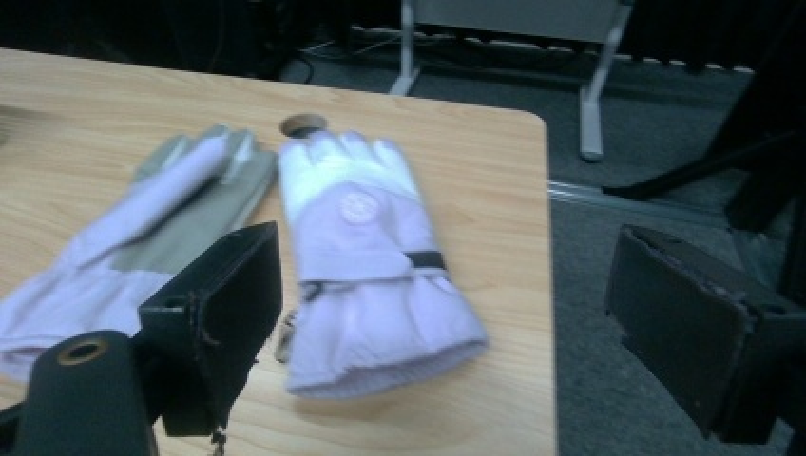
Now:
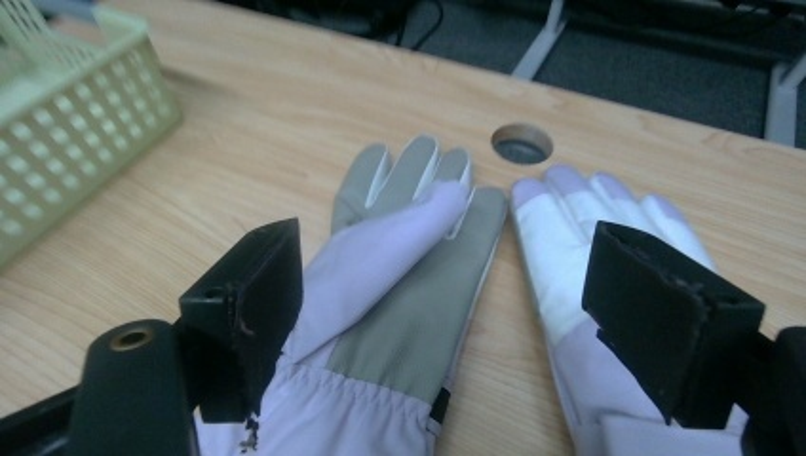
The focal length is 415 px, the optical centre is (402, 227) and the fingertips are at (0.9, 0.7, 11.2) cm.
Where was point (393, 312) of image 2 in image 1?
[170, 229]
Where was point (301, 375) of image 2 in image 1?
[83, 275]
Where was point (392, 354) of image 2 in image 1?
[162, 253]
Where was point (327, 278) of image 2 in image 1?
[115, 212]
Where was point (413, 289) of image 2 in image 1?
[189, 214]
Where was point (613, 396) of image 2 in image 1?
[316, 241]
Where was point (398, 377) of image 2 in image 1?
[165, 265]
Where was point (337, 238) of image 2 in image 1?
[128, 190]
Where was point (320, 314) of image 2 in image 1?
[104, 233]
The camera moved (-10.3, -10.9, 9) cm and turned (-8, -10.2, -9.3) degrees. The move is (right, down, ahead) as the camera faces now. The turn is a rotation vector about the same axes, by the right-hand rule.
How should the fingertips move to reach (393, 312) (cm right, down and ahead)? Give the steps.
In image 1: (170, 229)
Lens distortion: small
Corrected for the turn = (170, 229) rotated by (8, 10.2, 9.3) degrees = (263, 143)
Shift in y = 143 - 312 = -169 px
Pixels from centre = 143 - 227 = -84 px
Depth = (focal length * move down - pixels from centre * move ahead) / shift = (415 * (-10.9) - (-84) * 9) / (-169) = (-4523.5 - (-756)) / (-169) = -3767.5 / (-169) = 22.3 cm
Right of the camera = (x - centre x) * depth / focal length = (393 - 402) * 22.3 / 415 = -0.5 cm
Down from the camera = (y - centre y) * depth / focal length = (312 - 227) * 22.3 / 415 = 4.6 cm
Offset = (right, down, depth) - fingertips = (-0.5, 4.6, 22.3) - (0.9, 0.7, 11.2) = (-1.4, 3.9, 11.1) cm
Would closing now pinch that exact spot? no
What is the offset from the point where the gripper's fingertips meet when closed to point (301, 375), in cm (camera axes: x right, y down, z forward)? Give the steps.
In image 1: (83, 275)
Lens distortion: small
Corrected for the turn = (83, 275) rotated by (8, 10.2, 9.3) degrees = (188, 174)
Shift in y = 174 - 375 = -201 px
Pixels from centre = 174 - 227 = -53 px
Depth = (focal length * move down - pixels from centre * move ahead) / shift = (415 * (-10.9) - (-53) * 9) / (-201) = (-4523.5 - (-477)) / (-201) = -4046.5 / (-201) = 20.1 cm
Right of the camera = (x - centre x) * depth / focal length = (301 - 402) * 20.1 / 415 = -4.9 cm
Down from the camera = (y - centre y) * depth / focal length = (375 - 227) * 20.1 / 415 = 7.2 cm
Offset = (right, down, depth) - fingertips = (-4.9, 7.2, 20.1) - (0.9, 0.7, 11.2) = (-5.8, 6.5, 8.9) cm
Would closing now pinch that exact spot? no
